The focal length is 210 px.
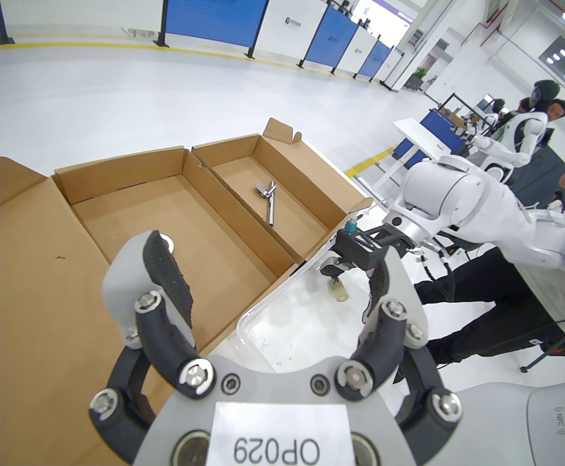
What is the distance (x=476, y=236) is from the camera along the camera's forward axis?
1.090 ft

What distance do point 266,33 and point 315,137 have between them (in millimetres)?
2042

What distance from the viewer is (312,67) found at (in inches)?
160.33

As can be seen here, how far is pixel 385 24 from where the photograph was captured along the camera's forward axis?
4.185 metres

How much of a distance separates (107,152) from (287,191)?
3.780 ft

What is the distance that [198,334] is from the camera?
29.3cm

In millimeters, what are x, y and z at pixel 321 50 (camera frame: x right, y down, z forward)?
(868, -3478, 3738)

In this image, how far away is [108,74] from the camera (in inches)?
57.71

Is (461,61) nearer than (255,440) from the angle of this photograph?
No

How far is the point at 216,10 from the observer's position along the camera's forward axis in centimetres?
228.8

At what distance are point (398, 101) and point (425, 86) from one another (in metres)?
1.329

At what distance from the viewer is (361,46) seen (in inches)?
160.51

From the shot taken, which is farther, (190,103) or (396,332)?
(190,103)

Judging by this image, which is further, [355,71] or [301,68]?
[355,71]

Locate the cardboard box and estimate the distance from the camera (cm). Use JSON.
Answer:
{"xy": [177, 230], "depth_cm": 37.1}

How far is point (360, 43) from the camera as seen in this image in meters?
4.004

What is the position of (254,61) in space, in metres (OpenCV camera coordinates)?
(-0.299, -2.604, 3.010)

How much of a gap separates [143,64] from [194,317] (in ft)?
7.954
